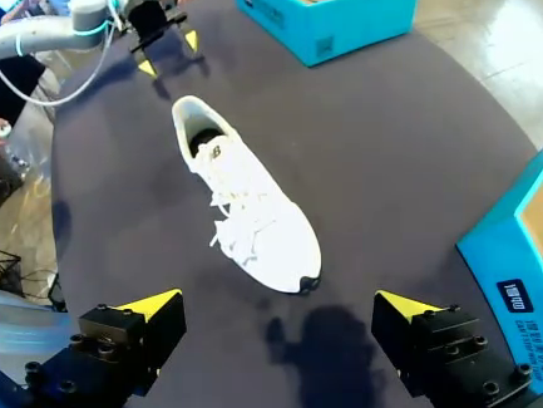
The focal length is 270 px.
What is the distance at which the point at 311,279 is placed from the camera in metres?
0.287

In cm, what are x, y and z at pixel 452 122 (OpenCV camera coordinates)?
(32.5, -14.7, 38.0)

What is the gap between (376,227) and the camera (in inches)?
13.55

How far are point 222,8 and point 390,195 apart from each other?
2.276 ft

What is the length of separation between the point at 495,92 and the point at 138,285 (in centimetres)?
222.5

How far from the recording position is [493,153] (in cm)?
34.7

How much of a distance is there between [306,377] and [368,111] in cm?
42.1

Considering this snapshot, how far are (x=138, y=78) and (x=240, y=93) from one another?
1.002ft

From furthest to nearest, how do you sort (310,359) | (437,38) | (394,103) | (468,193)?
(437,38)
(394,103)
(468,193)
(310,359)

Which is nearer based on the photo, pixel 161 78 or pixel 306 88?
pixel 306 88

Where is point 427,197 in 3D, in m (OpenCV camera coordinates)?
(0.231, -0.009, 0.345)

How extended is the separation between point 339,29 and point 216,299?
1.637 feet

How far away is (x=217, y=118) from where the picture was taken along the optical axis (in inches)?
13.30

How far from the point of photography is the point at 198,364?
0.314 meters

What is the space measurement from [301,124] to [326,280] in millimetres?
248

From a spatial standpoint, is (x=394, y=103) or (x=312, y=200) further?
(x=394, y=103)

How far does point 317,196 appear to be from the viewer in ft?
1.223

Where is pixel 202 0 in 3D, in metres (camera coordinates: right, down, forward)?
(-0.234, -0.666, 0.659)

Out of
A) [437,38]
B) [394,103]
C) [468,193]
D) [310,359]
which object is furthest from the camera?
[437,38]

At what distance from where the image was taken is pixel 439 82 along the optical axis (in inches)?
16.26

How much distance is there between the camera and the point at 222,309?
33.8 cm

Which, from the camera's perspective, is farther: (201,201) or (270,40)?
(270,40)

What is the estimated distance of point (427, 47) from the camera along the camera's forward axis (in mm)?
453
